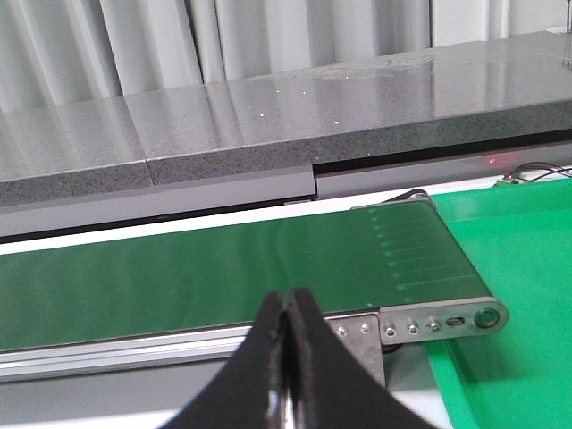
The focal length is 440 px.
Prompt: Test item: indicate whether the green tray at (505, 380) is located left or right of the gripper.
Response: right

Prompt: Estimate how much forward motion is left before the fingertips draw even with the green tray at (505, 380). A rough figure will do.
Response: 15 cm

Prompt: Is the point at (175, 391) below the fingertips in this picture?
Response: yes

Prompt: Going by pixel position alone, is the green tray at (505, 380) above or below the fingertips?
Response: below

